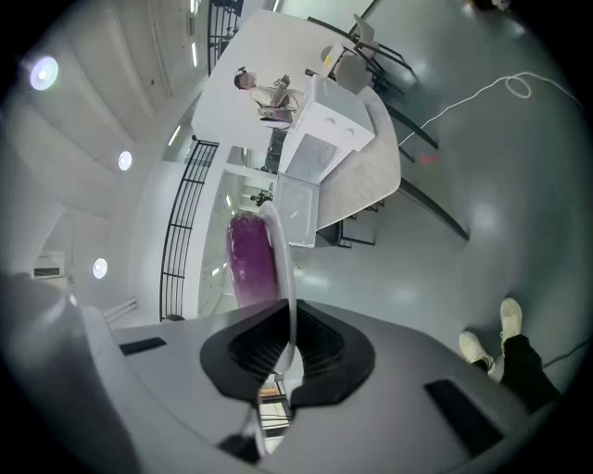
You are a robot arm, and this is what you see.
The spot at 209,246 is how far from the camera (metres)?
~3.930 m

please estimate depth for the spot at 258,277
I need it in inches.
~4.7 in

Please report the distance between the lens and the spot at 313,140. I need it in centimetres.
~76.0 cm

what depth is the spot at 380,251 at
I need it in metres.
~1.160 m

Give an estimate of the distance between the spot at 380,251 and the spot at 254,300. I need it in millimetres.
~1320 mm

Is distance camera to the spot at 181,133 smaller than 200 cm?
No

